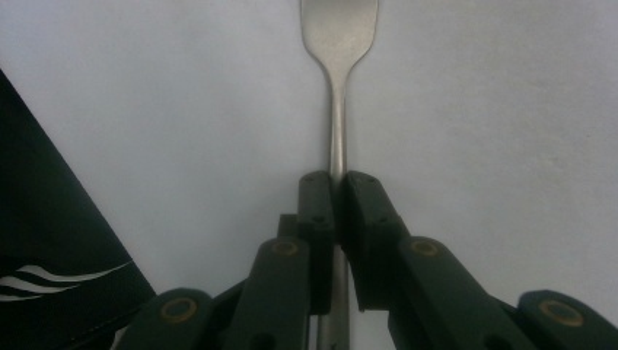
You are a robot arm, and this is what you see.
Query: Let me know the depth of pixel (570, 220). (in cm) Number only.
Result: 11.4
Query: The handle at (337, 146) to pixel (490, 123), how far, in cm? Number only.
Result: 5.4
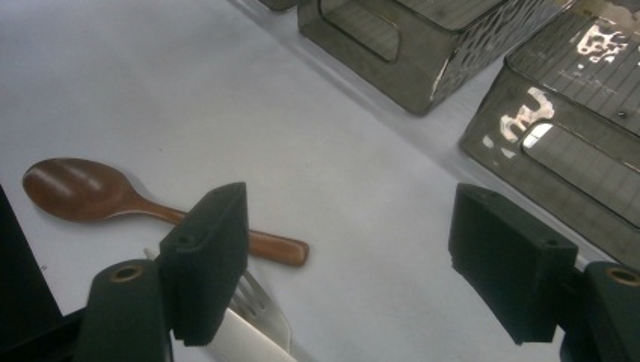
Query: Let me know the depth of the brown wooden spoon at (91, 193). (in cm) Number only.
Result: 20.0
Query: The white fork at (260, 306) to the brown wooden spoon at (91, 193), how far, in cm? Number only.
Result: 12.5
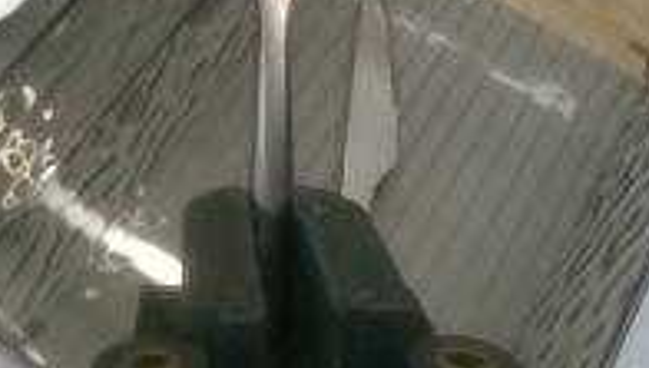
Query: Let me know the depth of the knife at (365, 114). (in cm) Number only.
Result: 30.1
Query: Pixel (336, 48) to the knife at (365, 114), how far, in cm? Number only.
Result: 3.3
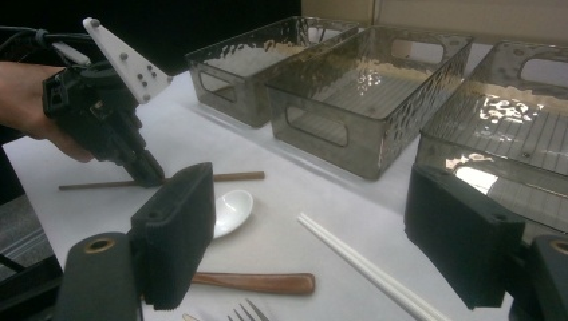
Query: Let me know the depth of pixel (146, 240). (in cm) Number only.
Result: 6.5
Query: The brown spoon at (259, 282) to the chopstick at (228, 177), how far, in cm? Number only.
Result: 14.0
